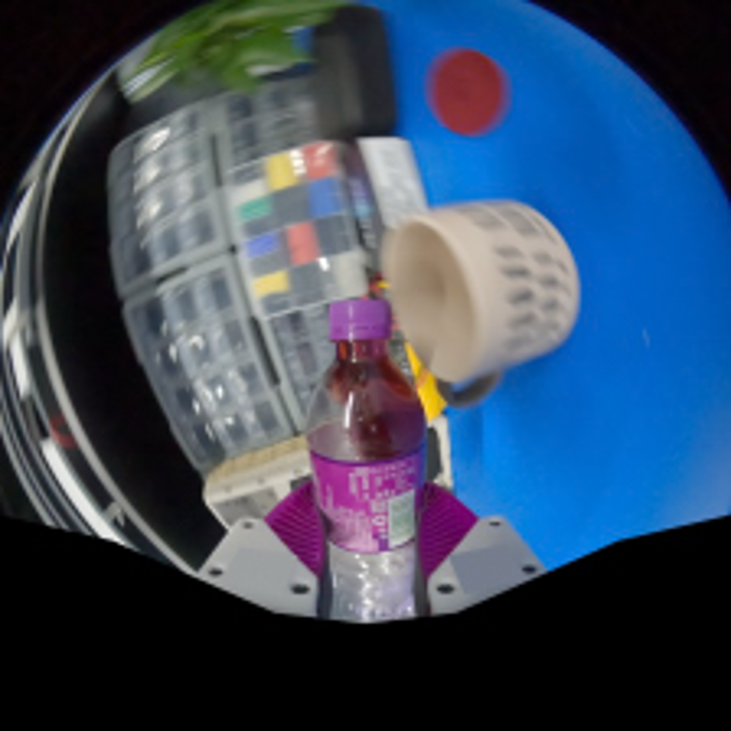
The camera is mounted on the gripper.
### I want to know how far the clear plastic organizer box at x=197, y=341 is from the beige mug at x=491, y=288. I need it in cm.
35.2 cm

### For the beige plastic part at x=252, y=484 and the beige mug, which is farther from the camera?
the beige plastic part

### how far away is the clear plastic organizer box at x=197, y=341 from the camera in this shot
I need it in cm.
32.9 cm

